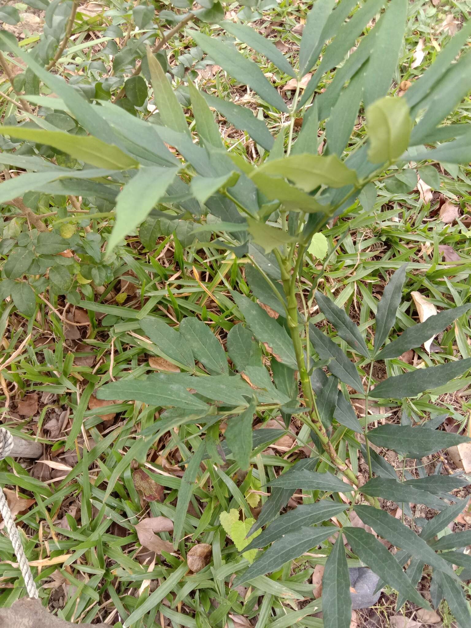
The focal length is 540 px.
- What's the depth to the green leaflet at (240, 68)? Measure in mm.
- roughly 349 mm
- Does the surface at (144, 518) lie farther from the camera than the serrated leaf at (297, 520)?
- yes
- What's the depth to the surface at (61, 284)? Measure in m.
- roughly 0.544 m
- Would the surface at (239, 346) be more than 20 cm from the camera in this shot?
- yes
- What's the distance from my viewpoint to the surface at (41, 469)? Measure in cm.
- roughly 64.4 cm
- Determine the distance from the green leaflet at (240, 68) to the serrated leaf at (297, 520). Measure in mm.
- roughly 341 mm
